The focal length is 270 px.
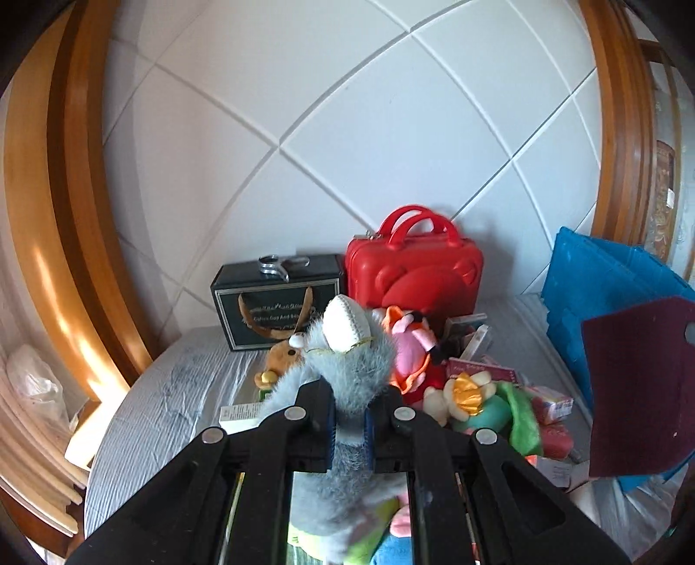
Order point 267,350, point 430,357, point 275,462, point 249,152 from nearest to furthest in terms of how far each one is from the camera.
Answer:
1. point 275,462
2. point 430,357
3. point 249,152
4. point 267,350

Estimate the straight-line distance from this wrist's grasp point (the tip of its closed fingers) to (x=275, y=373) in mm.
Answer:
350

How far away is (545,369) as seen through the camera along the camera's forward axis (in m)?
0.486

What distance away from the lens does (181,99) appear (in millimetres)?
376

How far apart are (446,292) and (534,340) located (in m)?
0.327

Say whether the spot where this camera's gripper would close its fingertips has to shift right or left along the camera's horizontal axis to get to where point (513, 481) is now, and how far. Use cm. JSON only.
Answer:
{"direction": "right", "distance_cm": 4.5}

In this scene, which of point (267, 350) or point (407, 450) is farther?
point (267, 350)

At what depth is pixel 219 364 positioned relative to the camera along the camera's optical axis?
1.790 ft

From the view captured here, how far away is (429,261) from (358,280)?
14.2cm

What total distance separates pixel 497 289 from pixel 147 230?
3.314ft

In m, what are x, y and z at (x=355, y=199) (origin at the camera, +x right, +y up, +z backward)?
(0.017, 0.210, -0.567)

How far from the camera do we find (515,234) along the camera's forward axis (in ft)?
2.191

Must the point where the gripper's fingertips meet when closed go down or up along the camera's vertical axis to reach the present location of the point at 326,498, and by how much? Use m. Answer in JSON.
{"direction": "down", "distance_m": 0.057}

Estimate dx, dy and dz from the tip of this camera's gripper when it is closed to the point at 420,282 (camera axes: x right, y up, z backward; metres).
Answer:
(0.140, 0.057, -0.366)

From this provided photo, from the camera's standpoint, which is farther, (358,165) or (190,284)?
(190,284)

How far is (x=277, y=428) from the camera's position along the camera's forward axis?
0.072 metres

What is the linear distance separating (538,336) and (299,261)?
2.098 ft

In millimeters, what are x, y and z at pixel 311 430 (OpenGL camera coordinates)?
(-11, -44, -77)

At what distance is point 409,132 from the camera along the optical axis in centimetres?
50.3

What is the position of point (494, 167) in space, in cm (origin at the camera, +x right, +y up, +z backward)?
(38.0, 32.9, -56.0)

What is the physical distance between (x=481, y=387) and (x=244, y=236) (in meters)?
0.555

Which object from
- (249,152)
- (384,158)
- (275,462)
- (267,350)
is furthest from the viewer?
(267,350)

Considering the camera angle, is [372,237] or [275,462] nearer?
[275,462]

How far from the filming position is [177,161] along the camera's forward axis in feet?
1.469

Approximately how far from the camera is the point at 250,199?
530mm

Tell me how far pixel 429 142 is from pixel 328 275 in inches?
15.00

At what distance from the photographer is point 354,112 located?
1.533 ft
